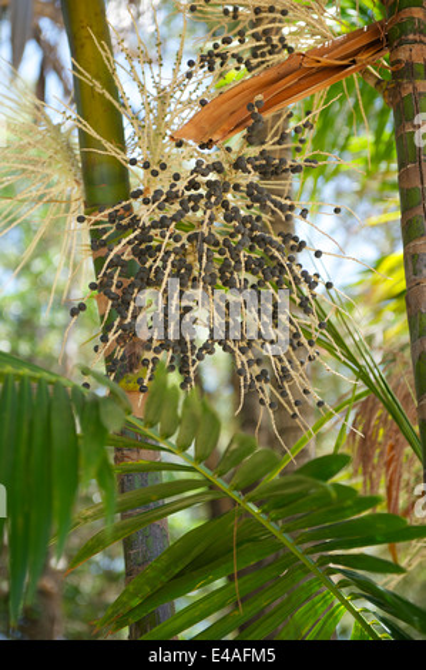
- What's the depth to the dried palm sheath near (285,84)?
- 85.2 in
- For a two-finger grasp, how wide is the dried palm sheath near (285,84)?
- 2.7 in
